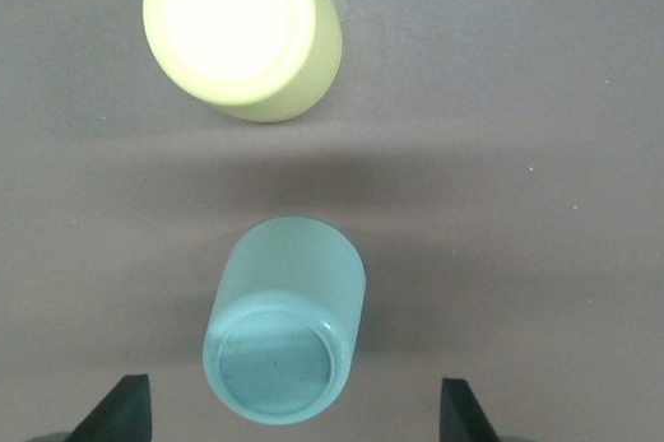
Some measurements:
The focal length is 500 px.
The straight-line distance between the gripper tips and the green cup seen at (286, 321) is 2.6 cm.
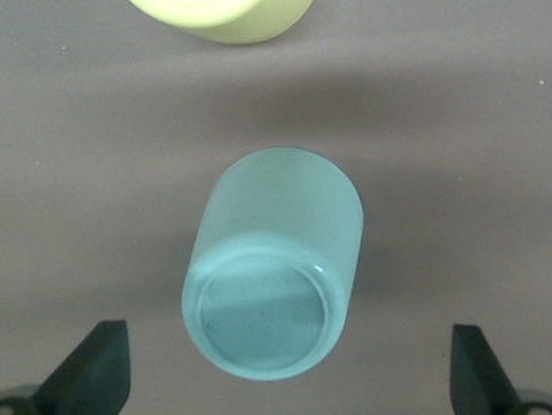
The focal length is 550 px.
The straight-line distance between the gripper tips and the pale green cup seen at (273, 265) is 2.5 cm.
